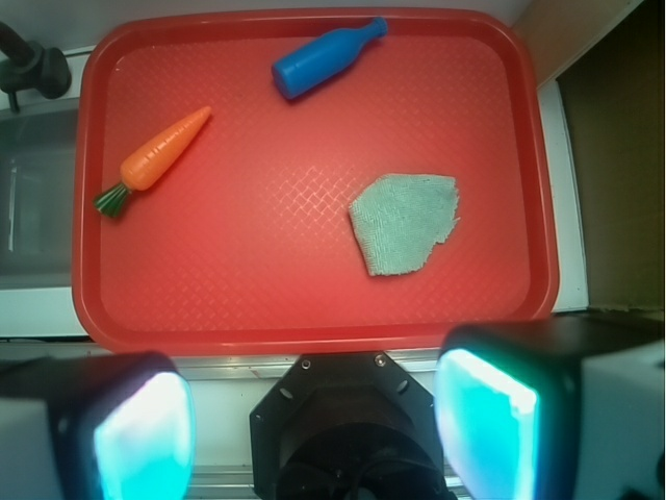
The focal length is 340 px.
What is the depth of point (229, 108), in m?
0.298
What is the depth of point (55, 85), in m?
0.291
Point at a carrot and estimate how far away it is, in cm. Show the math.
Pixel: (161, 156)
Opposite edges: (99, 212), (204, 107)
Apparent size = sqrt((204 - 99)**2 + (212 - 107)**2) = 148 px
True size ~ 12.3 cm
Depth = focal length * true size / apparent size = 340 * 12.3 / 148 = 28.3 cm
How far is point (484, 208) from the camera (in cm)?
29.8
